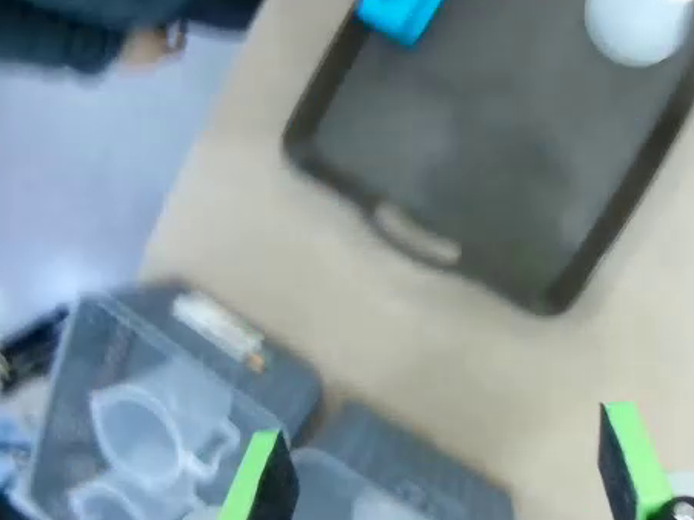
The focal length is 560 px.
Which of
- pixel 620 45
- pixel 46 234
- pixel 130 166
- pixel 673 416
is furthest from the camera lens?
pixel 46 234

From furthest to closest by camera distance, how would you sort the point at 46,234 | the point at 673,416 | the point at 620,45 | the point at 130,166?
the point at 46,234
the point at 130,166
the point at 673,416
the point at 620,45

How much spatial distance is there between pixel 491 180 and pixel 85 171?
5.029ft

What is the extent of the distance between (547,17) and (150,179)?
4.516ft

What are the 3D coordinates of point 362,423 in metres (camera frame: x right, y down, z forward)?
(0.013, 0.149, 0.495)

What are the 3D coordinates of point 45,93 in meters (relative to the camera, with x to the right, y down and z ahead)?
(-1.021, -0.561, 1.639)

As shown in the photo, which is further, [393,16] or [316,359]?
[316,359]

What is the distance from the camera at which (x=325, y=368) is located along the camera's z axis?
532mm

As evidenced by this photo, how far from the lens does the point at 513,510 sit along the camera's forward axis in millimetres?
484

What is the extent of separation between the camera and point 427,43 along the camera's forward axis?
455 millimetres

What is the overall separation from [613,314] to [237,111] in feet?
1.288

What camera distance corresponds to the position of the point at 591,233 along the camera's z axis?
44.3 cm

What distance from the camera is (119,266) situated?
165.2 cm

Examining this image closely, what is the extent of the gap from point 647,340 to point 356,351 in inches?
10.65

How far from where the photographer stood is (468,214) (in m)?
0.470

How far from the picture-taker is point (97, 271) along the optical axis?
5.506 ft

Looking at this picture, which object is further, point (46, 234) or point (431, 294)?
point (46, 234)

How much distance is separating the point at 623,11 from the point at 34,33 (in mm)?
553

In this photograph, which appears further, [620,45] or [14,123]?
[14,123]

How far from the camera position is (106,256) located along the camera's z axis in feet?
5.445

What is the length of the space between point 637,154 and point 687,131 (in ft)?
0.174

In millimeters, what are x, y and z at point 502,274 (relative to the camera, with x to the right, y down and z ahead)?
(133, 12, 466)

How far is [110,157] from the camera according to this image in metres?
1.604
